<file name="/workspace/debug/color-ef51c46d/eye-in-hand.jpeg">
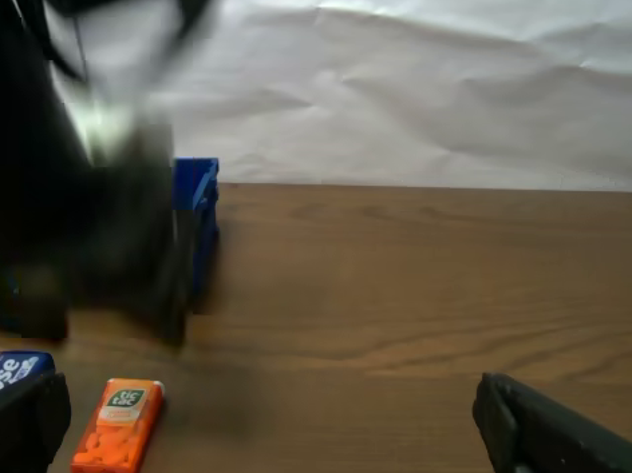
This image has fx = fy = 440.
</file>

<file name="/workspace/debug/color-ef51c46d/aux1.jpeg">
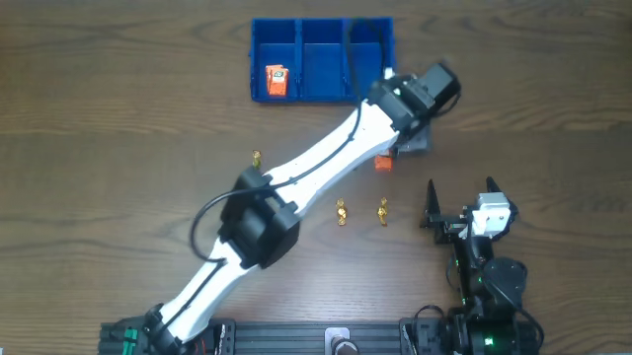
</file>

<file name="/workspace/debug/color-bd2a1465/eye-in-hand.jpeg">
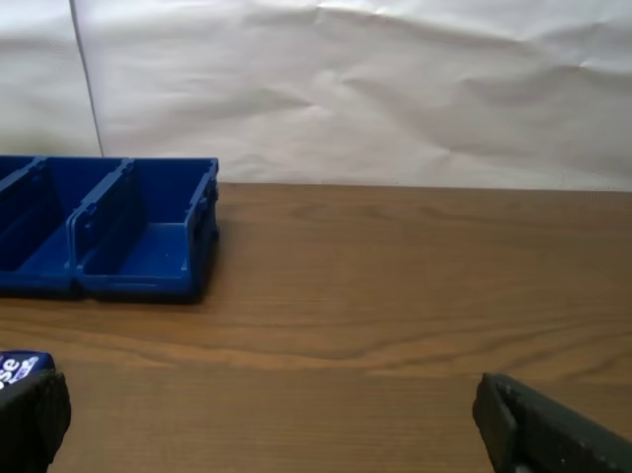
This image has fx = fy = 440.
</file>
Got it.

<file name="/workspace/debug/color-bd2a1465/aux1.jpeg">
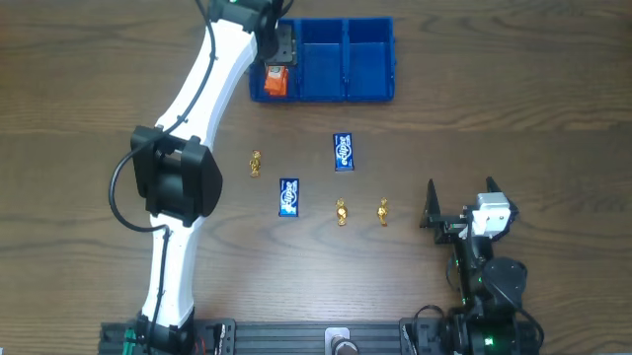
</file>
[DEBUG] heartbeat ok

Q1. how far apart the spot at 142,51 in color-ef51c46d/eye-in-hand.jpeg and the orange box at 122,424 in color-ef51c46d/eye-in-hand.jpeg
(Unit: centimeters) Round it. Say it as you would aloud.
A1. forty-five centimetres

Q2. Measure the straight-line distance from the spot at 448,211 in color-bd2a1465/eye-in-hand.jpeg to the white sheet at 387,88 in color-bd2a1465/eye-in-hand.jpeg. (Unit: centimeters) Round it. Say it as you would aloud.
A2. seventeen centimetres

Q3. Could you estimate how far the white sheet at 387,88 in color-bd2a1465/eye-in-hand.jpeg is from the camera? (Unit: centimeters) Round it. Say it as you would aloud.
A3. fifty-five centimetres

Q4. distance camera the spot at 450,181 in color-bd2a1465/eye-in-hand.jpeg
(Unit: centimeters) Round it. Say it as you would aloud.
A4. sixty-two centimetres

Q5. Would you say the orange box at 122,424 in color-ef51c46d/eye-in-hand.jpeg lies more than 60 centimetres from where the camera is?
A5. no

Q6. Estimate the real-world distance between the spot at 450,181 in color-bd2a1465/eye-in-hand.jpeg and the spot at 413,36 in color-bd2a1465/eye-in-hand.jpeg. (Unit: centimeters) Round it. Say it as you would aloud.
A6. twenty centimetres

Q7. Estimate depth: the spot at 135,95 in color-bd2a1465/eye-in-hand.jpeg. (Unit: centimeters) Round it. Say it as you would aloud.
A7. fifty-five centimetres

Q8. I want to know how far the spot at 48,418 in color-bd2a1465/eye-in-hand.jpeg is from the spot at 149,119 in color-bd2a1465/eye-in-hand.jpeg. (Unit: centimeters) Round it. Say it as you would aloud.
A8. fifty-four centimetres

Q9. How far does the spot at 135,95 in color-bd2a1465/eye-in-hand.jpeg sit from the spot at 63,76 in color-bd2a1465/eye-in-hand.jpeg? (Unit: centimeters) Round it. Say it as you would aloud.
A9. nine centimetres

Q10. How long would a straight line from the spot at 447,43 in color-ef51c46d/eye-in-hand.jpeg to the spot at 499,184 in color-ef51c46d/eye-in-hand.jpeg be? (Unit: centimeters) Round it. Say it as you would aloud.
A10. twenty centimetres

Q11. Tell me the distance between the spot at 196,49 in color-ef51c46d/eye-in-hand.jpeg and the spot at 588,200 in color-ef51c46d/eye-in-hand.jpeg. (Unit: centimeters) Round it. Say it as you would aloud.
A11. fifty-four centimetres

